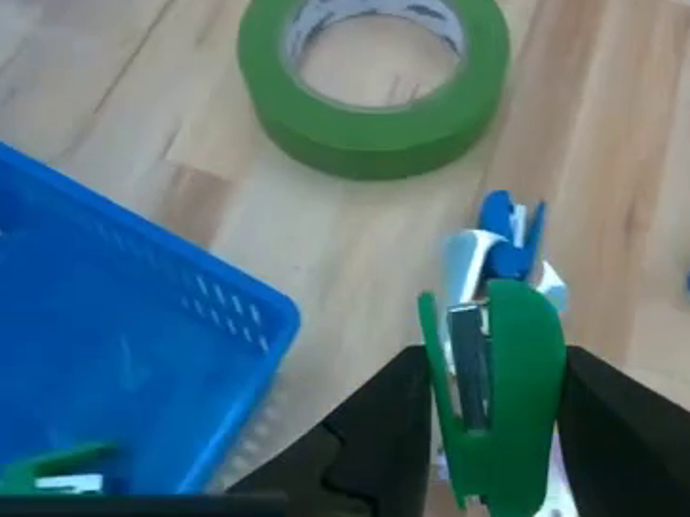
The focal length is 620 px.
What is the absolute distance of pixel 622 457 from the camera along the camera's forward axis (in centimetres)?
7.2

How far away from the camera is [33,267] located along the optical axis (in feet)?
0.86

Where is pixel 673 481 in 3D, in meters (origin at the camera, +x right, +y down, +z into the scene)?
(0.034, 0.023, 0.059)

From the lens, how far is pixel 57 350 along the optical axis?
0.25 m

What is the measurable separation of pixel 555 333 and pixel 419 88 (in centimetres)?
21.4

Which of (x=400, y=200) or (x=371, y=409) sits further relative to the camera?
(x=400, y=200)

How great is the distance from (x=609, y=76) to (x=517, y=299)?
0.767ft

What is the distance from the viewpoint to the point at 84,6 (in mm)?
323

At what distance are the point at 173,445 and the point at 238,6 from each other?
8.30 inches

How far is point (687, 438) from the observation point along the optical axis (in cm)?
6.5

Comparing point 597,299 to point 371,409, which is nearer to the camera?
point 371,409

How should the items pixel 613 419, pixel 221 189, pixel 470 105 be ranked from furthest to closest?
pixel 221 189 > pixel 470 105 > pixel 613 419

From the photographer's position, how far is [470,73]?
26.1 cm

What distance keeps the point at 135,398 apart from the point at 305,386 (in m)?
0.06

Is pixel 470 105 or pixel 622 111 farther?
pixel 622 111

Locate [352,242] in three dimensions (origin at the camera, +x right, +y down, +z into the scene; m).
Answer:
(0.004, -0.007, 0.260)

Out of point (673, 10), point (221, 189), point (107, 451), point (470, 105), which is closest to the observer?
point (107, 451)

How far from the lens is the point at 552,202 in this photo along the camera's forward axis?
260 millimetres

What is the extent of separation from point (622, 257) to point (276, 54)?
6.77 inches

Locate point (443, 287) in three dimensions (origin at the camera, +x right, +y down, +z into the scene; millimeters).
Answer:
(41, 12, 248)

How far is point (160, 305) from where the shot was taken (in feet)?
0.82

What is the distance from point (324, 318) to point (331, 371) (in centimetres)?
2.2

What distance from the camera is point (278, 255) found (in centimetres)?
26.1
